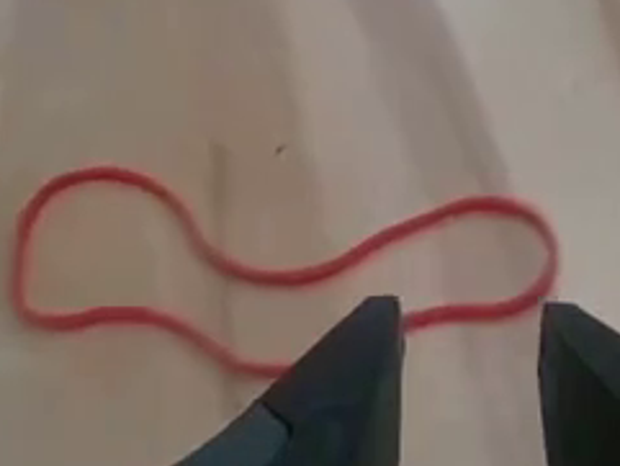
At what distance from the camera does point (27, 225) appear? ~9.1 inches
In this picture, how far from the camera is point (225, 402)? ~7.1 inches
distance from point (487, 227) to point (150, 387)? ~3.2 inches
